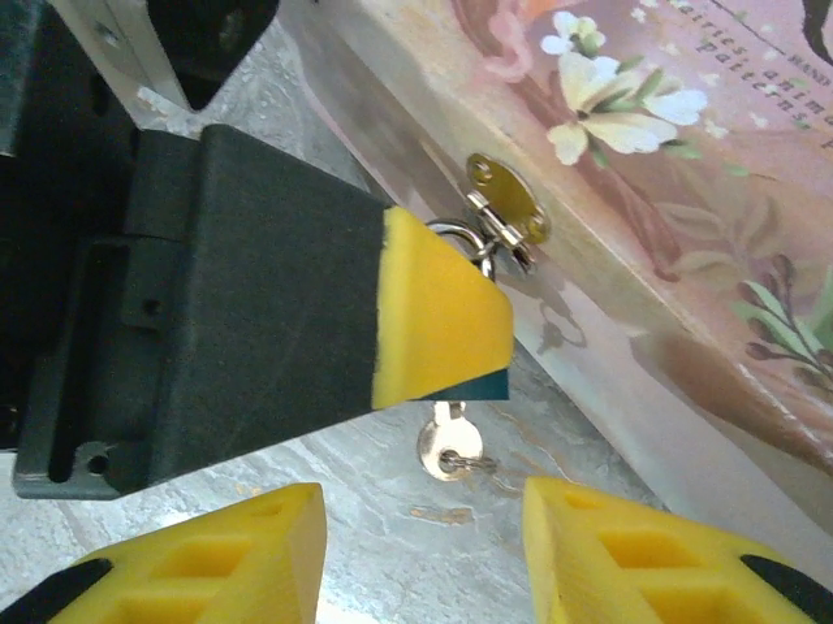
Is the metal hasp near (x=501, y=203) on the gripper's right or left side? right
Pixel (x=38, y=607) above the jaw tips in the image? no
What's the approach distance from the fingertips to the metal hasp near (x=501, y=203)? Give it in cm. 4.8
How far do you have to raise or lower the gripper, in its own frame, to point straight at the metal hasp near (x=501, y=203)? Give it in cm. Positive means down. -4.4
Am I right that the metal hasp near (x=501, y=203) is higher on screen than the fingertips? yes
